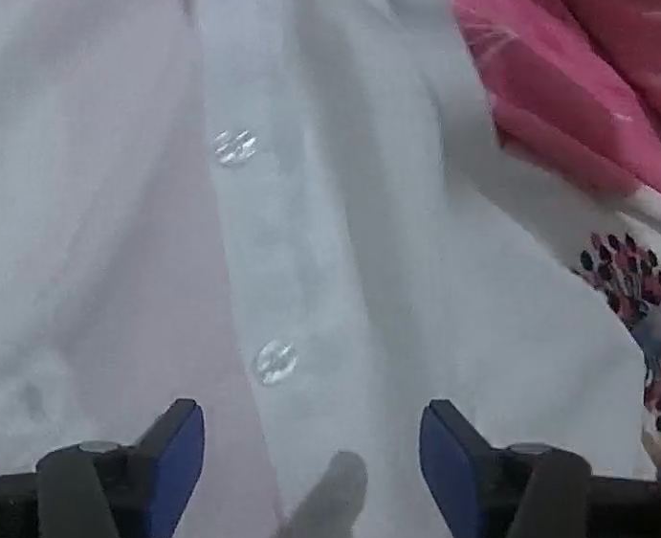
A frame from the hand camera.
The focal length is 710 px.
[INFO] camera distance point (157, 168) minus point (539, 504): 0.099 m
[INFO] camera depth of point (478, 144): 0.275 m
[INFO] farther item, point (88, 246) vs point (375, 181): point (375, 181)
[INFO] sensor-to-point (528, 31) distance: 0.367 m
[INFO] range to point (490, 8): 0.345 m
